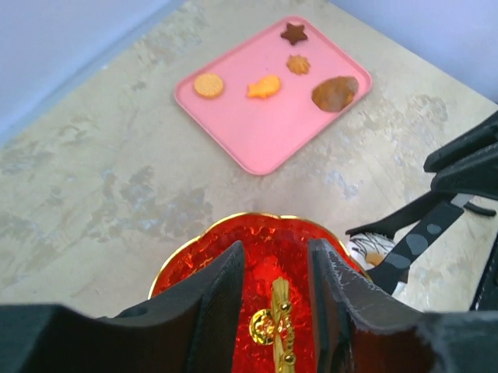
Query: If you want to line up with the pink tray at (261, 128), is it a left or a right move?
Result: Left.
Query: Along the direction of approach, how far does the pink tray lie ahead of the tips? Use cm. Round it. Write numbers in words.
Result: Thirty-seven centimetres.
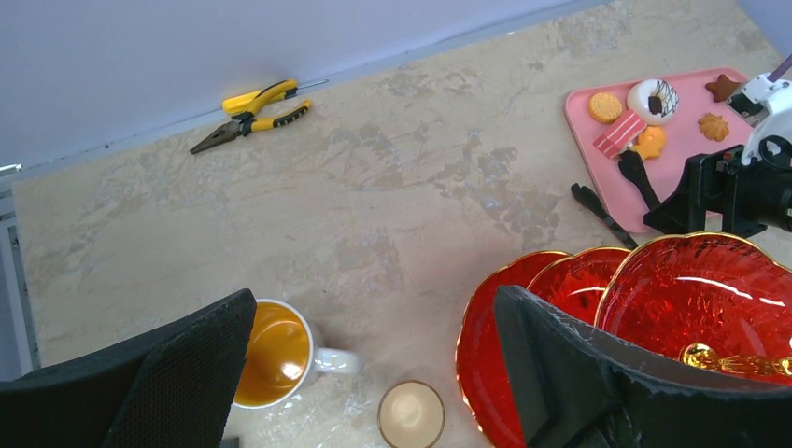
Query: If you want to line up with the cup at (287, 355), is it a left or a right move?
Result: Left.
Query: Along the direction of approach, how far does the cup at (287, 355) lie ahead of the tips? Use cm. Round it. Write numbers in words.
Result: Eleven centimetres.
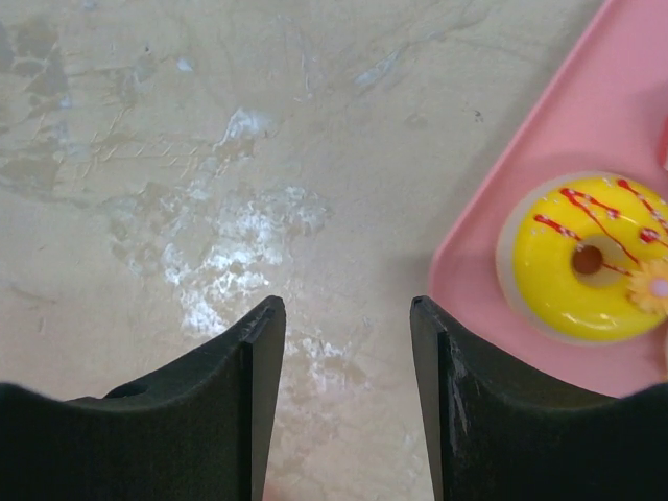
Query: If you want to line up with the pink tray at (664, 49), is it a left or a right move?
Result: Right.
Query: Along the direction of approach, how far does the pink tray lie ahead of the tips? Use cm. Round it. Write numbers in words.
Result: Ten centimetres.
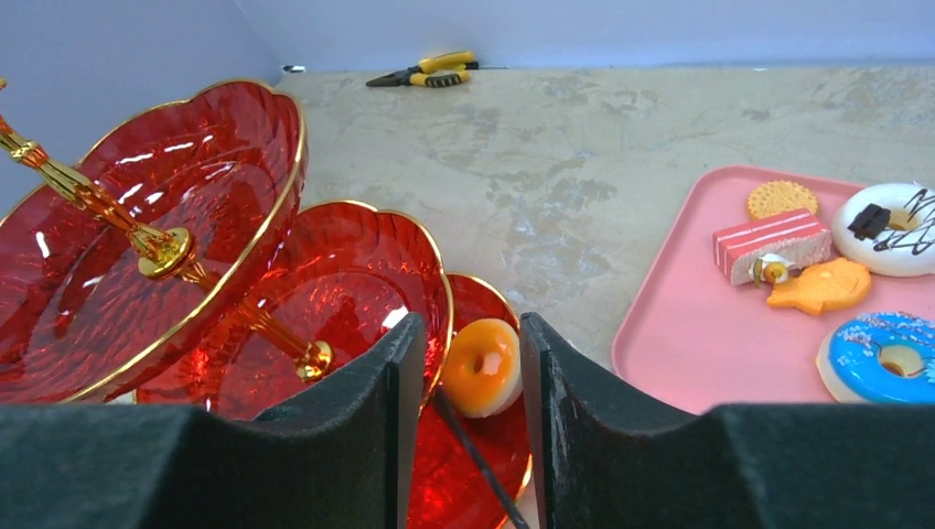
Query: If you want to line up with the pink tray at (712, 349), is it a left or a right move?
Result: Right.
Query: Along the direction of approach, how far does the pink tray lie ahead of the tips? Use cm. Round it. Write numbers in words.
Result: Eight centimetres.
